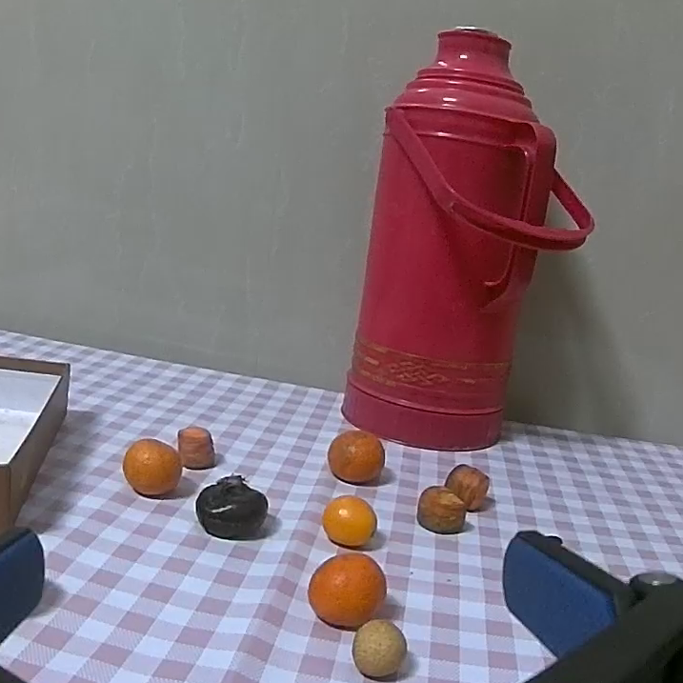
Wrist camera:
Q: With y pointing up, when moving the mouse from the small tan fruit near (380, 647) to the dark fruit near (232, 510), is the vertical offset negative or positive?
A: positive
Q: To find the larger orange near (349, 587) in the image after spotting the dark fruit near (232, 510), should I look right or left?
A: right
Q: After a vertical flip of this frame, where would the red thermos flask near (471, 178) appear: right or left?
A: right
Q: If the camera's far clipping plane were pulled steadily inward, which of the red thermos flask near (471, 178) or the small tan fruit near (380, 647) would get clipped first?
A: the red thermos flask
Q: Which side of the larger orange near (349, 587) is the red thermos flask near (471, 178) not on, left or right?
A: left
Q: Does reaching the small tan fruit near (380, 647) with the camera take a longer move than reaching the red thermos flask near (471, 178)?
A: no
